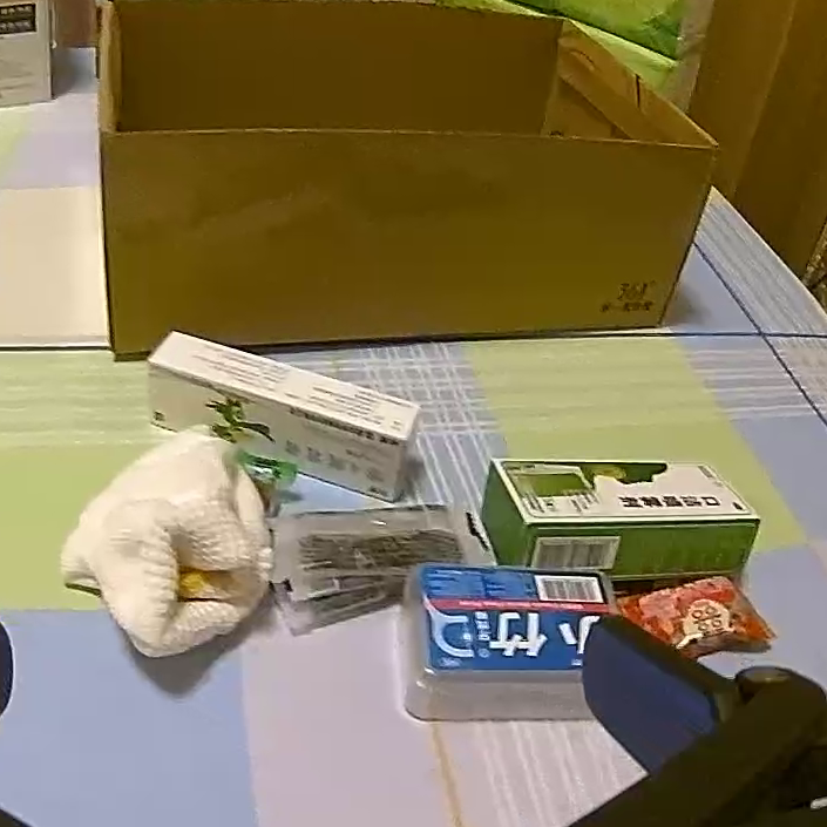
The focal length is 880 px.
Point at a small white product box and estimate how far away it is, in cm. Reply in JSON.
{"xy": [345, 434], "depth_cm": 38.5}
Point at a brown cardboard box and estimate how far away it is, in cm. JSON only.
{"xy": [312, 170], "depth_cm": 39.8}
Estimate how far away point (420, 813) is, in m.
0.283
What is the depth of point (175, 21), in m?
0.532
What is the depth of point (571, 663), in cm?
30.0
